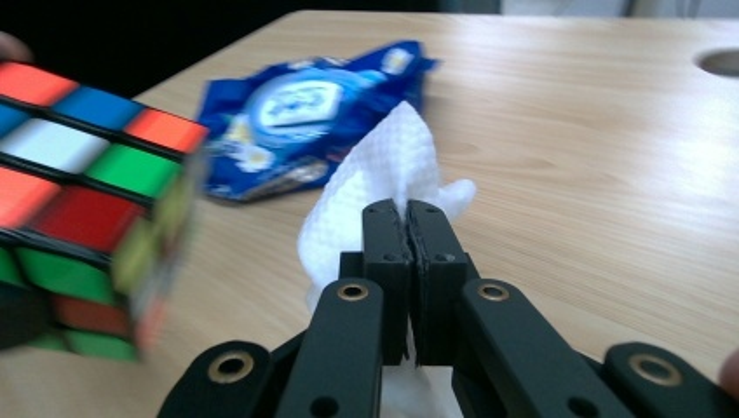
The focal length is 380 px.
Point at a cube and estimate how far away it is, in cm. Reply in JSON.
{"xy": [101, 157], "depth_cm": 9.4}
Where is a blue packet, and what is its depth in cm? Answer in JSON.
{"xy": [288, 117], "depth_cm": 28.5}
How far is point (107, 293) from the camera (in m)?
0.085
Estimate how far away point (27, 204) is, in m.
0.079
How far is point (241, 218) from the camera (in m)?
0.257
